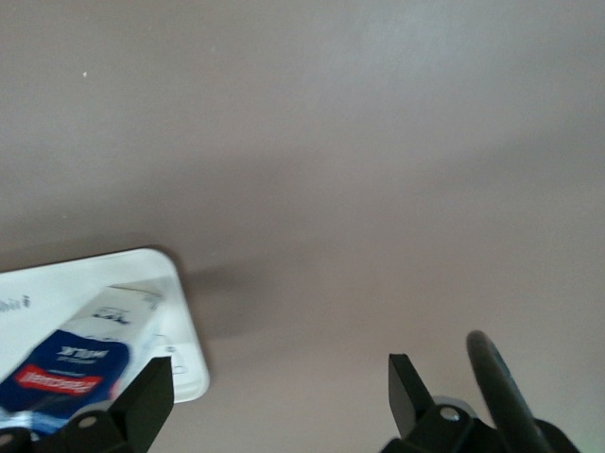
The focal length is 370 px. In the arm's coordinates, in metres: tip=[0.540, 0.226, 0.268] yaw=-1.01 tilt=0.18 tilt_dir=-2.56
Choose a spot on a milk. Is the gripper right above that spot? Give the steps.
Milk: at (66, 363)
Spot straight below the gripper: (291, 212)
Gap right in the picture ~ -0.184 m
Gap up in the picture ~ -0.086 m
Picture right, in the arm's axes = (cos(yaw), sin(yaw)) = (cos(-1.01), sin(-1.01)) = (0.532, -0.847)
Picture up, in the arm's axes = (-sin(yaw), cos(yaw)) = (0.847, 0.532)
Move = gap right * picture right + gap up * picture up = -0.184 * (0.532, -0.847) + (-0.086) * (0.847, 0.532) = (-0.171, 0.110) m
Goal = tip + move = (0.540, 0.226) + (-0.171, 0.110) = (0.369, 0.336) m
Length of the move = sqrt((-0.171)**2 + 0.110**2) = 0.203 m
Lined up (within 0.02 m)? 0.203 >= 0.02, so no
